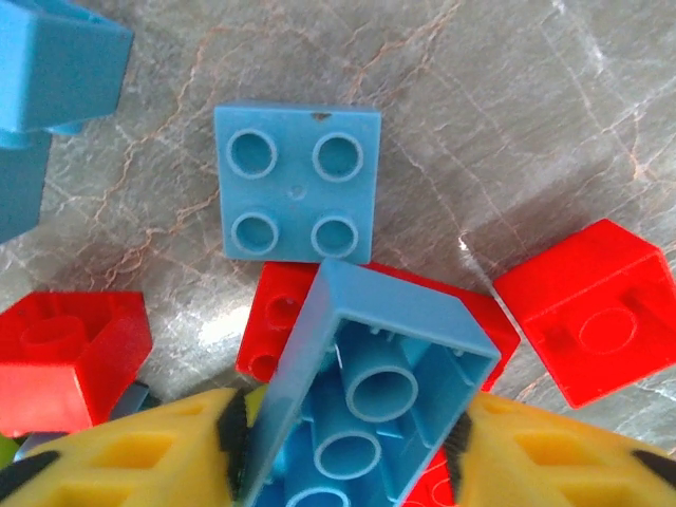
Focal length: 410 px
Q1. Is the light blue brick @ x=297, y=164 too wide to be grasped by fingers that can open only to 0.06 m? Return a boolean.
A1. False

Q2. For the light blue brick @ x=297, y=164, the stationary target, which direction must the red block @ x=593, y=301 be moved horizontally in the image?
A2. Left.

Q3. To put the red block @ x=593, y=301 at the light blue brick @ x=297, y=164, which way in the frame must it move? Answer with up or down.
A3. Up.

